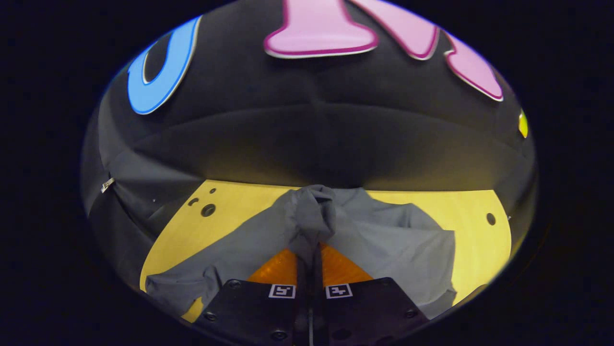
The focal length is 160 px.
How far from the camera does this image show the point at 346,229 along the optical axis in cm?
21.2

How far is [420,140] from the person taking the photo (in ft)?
0.64

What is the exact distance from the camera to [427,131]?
6.95 inches

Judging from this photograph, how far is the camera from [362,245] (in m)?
0.19

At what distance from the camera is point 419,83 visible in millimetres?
116

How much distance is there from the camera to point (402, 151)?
0.23m

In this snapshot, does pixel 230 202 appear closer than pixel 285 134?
No

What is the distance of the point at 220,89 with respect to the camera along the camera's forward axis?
160mm

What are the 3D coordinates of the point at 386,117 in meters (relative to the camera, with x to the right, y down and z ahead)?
(0.108, -0.093, 0.176)

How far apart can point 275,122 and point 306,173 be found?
0.16m

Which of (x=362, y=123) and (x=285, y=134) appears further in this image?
(x=285, y=134)

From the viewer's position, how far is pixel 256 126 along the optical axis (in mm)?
226

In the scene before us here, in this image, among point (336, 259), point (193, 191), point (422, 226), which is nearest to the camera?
point (336, 259)

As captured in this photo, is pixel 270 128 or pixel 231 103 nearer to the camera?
pixel 231 103

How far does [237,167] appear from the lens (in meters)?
0.36

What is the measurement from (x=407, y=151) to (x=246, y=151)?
1.002 feet

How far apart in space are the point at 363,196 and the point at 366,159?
0.385 ft

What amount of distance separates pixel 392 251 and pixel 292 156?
25.6cm

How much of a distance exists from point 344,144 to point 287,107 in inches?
4.44

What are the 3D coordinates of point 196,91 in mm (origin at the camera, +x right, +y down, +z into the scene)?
(-176, -153, 156)

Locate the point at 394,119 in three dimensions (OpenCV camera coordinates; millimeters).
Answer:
(120, -91, 176)

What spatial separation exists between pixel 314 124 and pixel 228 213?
33.6cm

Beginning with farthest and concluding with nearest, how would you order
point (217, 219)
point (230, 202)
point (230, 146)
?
point (230, 202) → point (217, 219) → point (230, 146)
